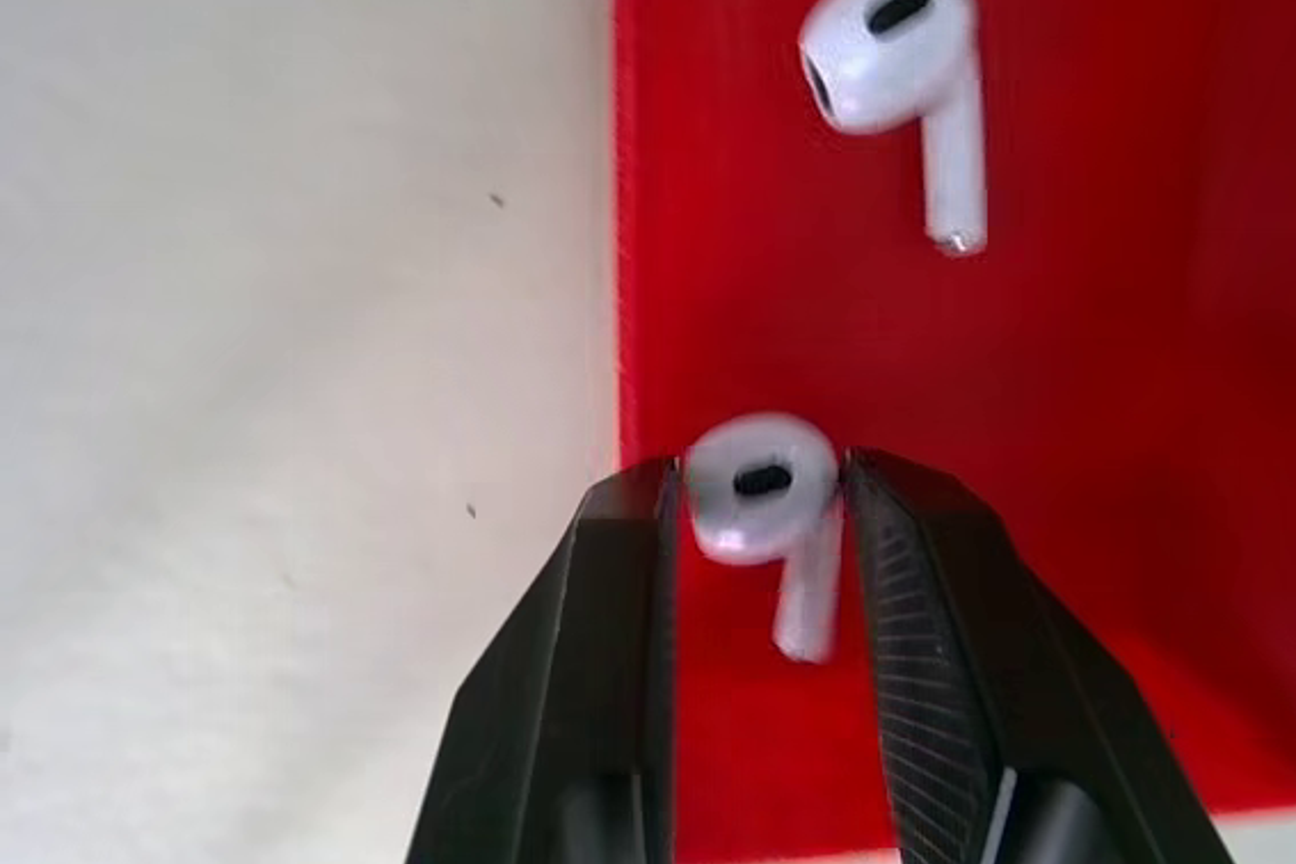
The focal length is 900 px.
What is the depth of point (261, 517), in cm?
13.1
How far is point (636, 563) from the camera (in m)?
0.07
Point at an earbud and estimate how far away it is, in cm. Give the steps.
Position in the image: (885, 42)
Opposite edges: (821, 110), (978, 100)
Apparent size = √((978 - 821)² + (110 - 100)²) = 157 px
Actual size ≈ 1.9 cm
Distance from the camera = focal length × actual size / apparent size = 900 × 1.9 / 157 = 10.9 cm
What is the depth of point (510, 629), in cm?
7.0
